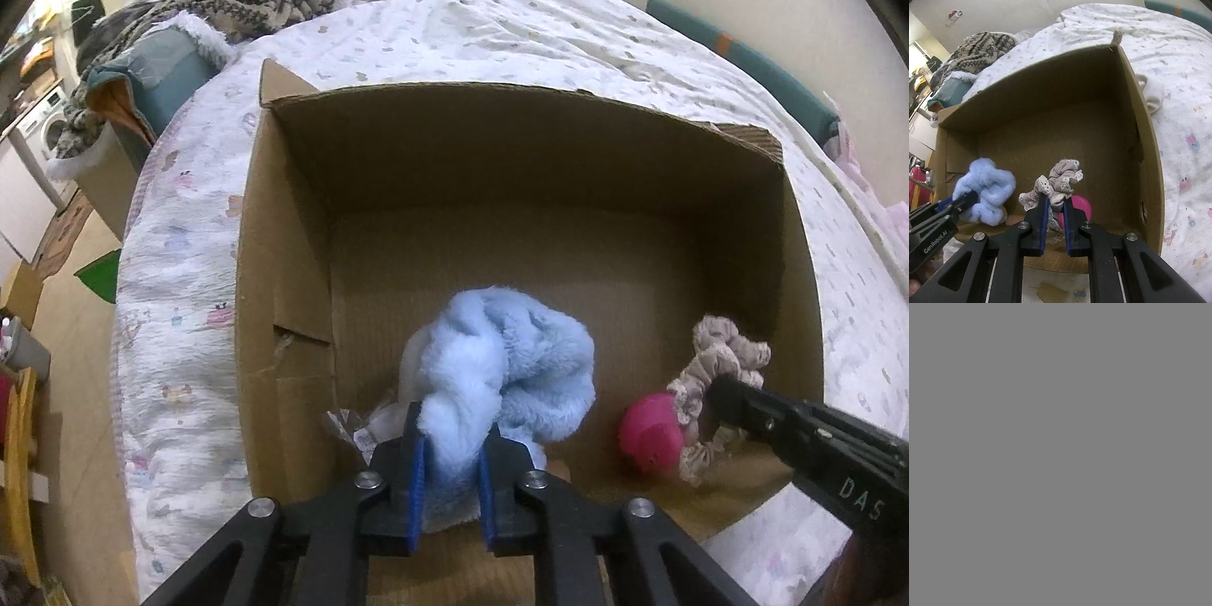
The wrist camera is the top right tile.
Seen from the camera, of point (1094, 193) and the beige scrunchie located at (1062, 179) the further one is point (1094, 193).
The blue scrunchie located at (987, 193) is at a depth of 15.9 centimetres.
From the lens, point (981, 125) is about 22.0 centimetres away.
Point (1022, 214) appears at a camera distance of 20.7 centimetres.
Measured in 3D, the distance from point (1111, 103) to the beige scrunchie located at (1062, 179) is 13.4 centimetres.
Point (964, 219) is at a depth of 14.6 centimetres.
